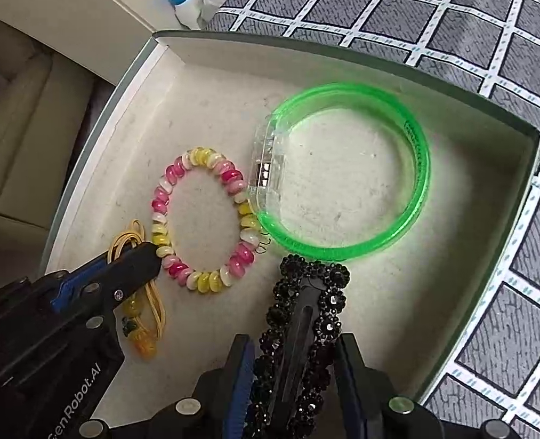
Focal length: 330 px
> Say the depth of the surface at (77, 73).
96.1 cm.
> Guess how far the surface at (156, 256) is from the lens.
16.0 cm.
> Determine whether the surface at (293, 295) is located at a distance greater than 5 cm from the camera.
Yes.
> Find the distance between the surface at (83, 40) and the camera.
70.1 cm.
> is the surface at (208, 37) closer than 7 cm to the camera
No.
